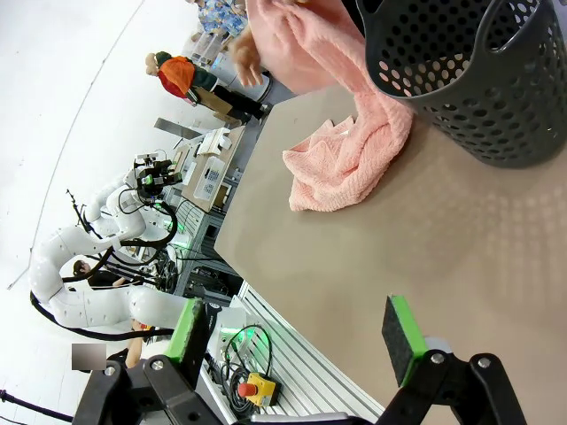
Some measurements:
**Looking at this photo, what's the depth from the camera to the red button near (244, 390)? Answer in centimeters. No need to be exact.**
approximately 75 centimeters

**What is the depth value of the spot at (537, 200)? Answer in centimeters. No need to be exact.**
approximately 31 centimeters

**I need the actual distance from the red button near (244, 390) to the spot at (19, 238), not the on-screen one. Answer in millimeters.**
approximately 3276 millimeters

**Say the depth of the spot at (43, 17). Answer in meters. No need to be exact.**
approximately 2.27 meters

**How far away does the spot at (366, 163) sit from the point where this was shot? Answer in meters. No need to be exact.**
approximately 0.54 meters

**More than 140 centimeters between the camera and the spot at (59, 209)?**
yes

